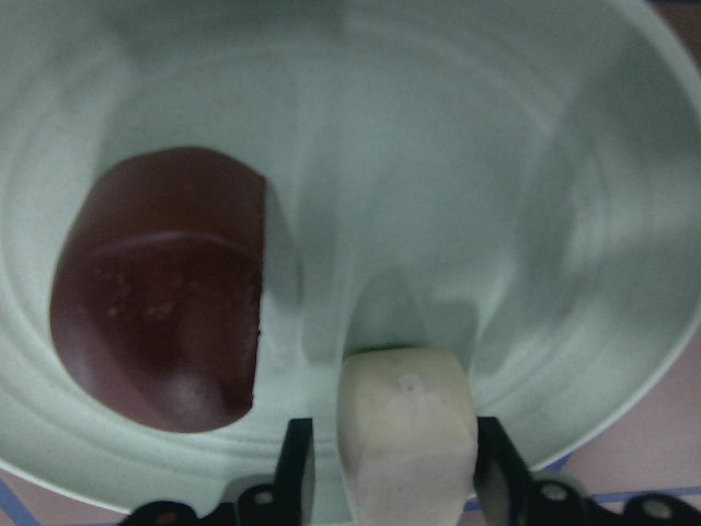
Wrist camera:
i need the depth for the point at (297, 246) 13.1 cm
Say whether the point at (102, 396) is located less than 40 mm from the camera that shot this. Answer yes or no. no
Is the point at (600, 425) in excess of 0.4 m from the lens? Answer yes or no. no
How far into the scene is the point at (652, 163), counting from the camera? 10.6 cm
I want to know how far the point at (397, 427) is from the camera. 12.9 cm
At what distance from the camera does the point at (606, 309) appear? 14.5 cm
